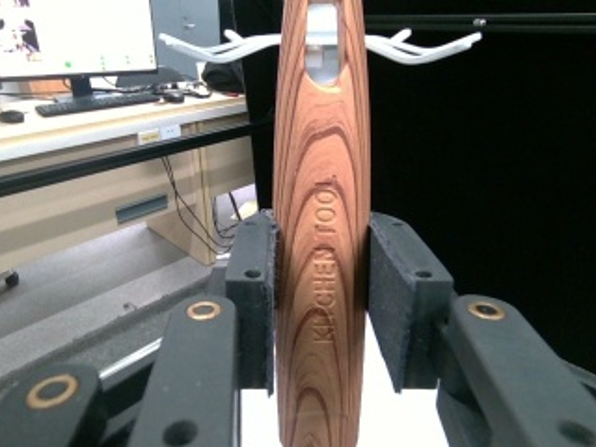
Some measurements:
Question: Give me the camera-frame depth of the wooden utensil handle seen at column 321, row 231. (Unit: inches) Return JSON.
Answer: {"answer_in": 3.8}

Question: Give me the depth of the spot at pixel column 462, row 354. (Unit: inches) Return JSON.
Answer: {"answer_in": 2.6}

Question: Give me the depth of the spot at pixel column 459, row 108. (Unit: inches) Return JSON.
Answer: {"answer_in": 42.7}

